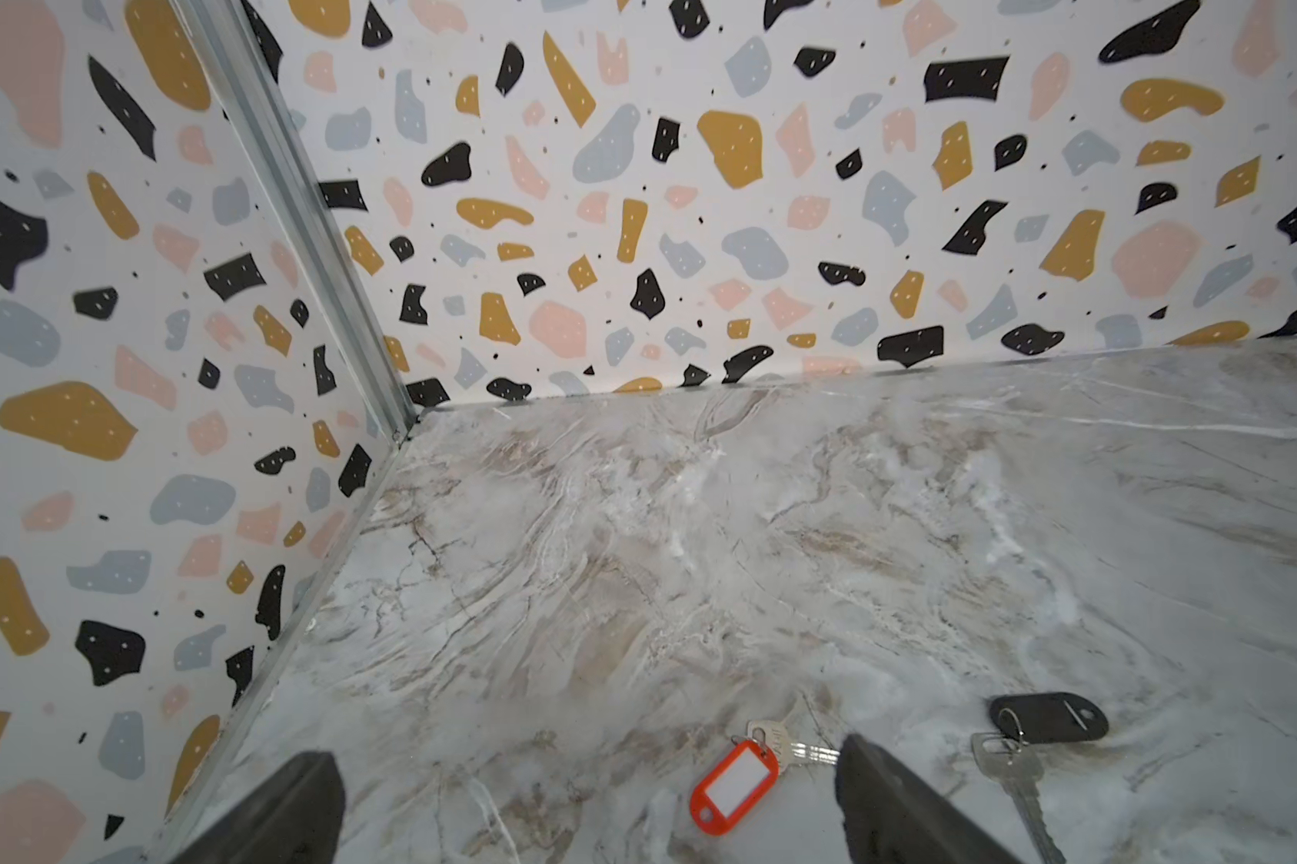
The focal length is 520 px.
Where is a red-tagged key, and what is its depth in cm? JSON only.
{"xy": [744, 776], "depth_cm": 24.8}
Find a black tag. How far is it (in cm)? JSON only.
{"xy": [1052, 716], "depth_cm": 24.7}
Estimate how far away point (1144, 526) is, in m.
0.315
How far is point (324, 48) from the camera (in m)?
0.393
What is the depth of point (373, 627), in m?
0.356
